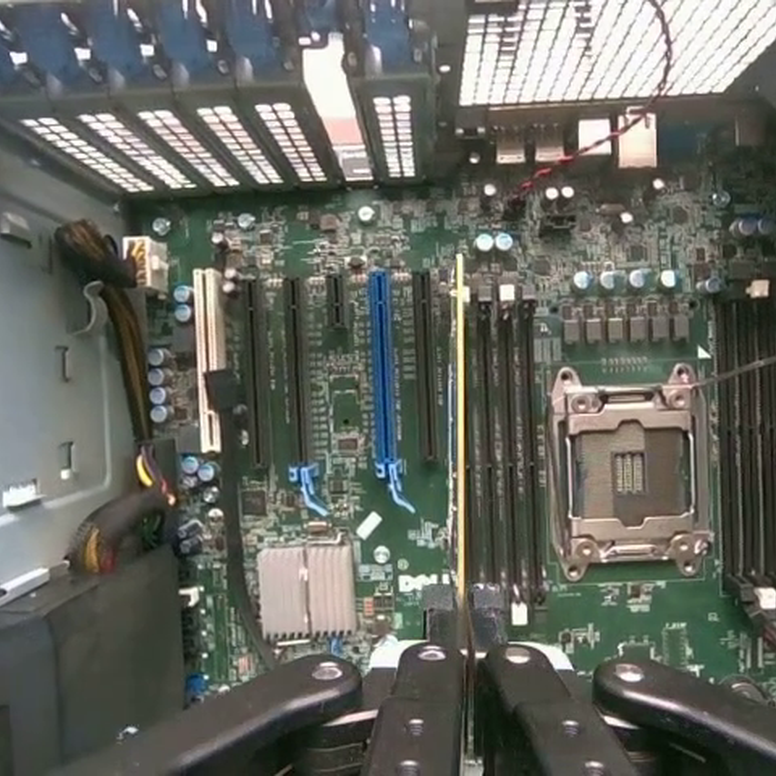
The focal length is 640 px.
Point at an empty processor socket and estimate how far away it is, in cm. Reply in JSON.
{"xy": [631, 469], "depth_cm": 30.5}
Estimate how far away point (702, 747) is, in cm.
9.0
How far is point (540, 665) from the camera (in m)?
0.108
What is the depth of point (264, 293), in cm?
30.7
